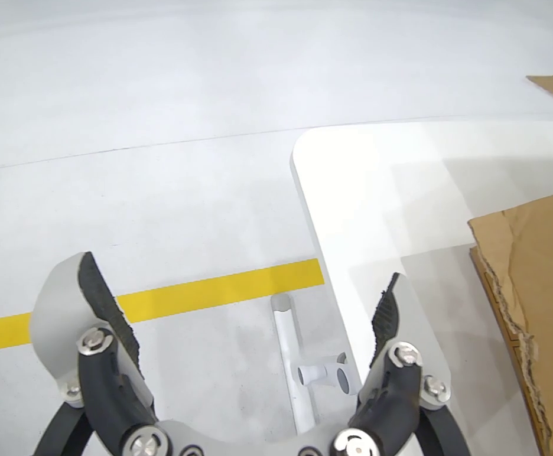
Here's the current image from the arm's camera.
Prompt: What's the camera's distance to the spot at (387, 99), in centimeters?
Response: It's 151.1 centimeters away.

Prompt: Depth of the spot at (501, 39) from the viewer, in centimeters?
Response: Close to 204.9 centimeters.

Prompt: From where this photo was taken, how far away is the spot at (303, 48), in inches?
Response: Approximately 62.6 inches.

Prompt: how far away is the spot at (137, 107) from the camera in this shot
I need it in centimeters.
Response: Around 122.4 centimeters.

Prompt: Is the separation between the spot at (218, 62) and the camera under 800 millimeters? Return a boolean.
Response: False

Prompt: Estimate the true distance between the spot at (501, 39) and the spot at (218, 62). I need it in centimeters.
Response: I get 195.6 centimeters.

